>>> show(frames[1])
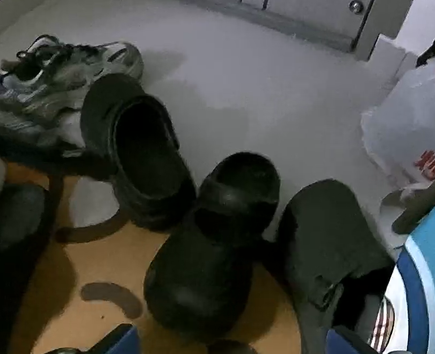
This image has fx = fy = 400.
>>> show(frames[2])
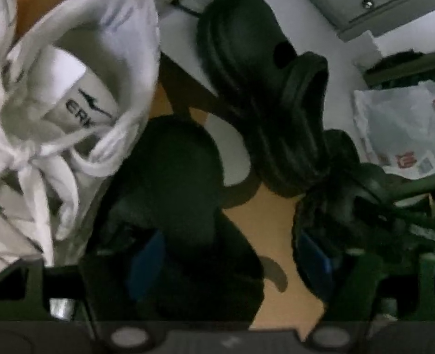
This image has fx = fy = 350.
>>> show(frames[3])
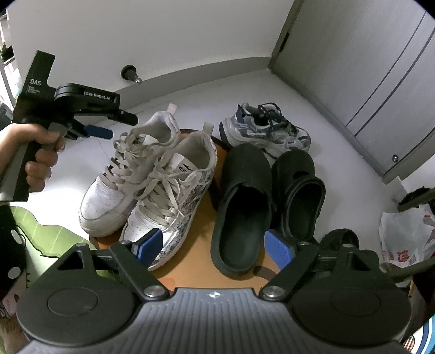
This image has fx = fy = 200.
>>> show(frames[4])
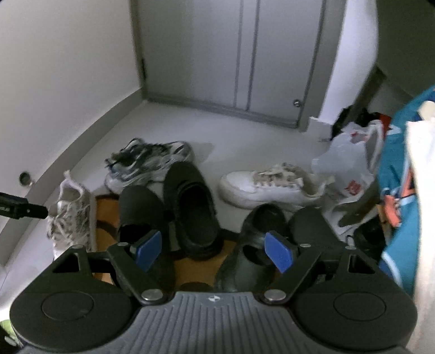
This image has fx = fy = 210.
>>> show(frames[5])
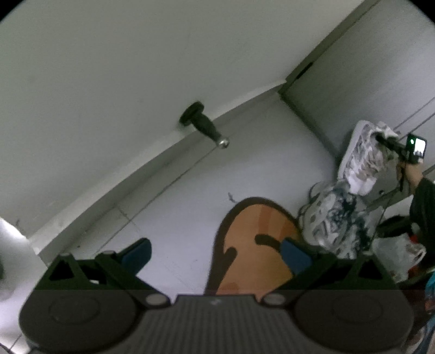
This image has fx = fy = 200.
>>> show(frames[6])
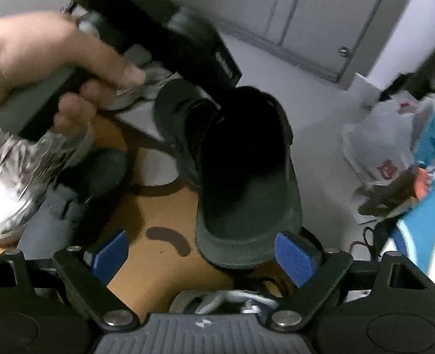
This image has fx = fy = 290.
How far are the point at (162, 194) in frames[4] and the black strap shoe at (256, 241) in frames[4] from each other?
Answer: 26.9 centimeters
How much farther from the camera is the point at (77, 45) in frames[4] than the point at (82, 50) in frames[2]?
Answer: 25.6 centimeters
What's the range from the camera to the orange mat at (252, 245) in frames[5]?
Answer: 37.5 centimeters
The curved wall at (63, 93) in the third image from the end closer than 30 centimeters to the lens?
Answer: no
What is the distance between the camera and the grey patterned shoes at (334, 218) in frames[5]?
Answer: 41.9 centimeters
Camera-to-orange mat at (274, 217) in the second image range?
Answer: 39.9 centimeters
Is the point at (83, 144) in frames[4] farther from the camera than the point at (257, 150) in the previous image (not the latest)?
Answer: yes
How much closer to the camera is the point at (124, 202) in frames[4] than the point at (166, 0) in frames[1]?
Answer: 42.3 centimeters
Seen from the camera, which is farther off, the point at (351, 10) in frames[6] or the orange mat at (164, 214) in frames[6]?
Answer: the point at (351, 10) in frames[6]
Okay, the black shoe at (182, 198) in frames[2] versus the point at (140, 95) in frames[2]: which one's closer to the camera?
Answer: the point at (140, 95) in frames[2]
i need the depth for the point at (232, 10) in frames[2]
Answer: 35.6 centimeters
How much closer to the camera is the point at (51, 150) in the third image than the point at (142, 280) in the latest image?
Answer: 22.7 centimeters
